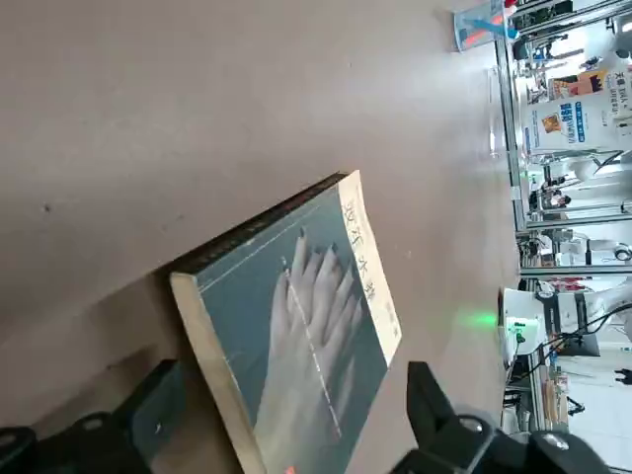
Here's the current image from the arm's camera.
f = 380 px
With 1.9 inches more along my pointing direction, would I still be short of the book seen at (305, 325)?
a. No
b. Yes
b. Yes

